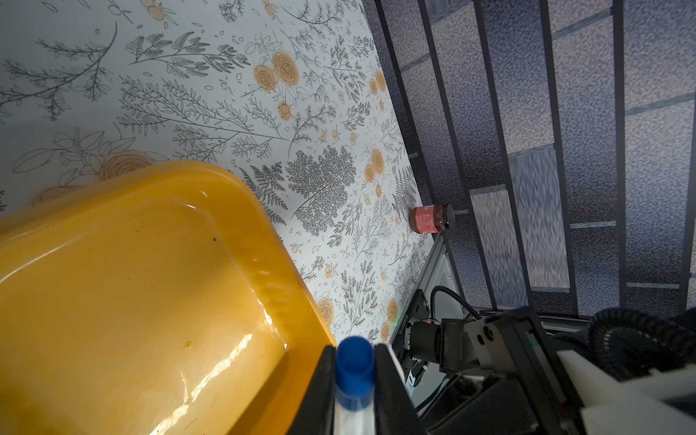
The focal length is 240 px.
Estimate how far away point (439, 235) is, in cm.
68.7
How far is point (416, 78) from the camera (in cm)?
54.9
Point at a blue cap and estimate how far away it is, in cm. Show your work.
Position in the image: (356, 352)
Edge pixels: (335, 366), (375, 367)
Apparent size = √((375 - 335)² + (367 - 366)²) = 40 px
Actual size ≈ 1.3 cm
Depth = focal length × actual size / apparent size = 240 × 1.3 / 40 = 7.8 cm
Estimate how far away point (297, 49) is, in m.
0.336
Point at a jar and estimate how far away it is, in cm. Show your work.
Position in the image: (429, 218)
Edge pixels: (409, 221), (454, 217)
Apparent size = √((454 - 409)² + (221 - 217)²) = 45 px
Actual size ≈ 9.3 cm
Depth = focal length × actual size / apparent size = 240 × 9.3 / 45 = 49.6 cm
